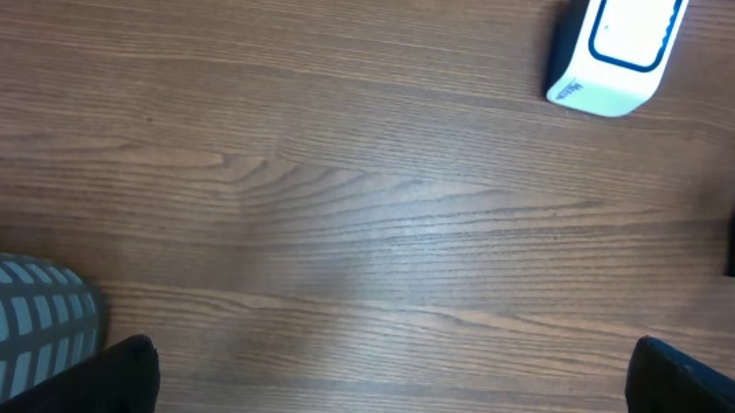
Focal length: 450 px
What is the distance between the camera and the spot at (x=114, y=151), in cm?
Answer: 41.1
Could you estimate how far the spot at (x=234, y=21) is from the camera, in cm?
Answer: 43.4
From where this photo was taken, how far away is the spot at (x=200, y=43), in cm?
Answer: 42.8
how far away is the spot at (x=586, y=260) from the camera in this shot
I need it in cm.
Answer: 43.8
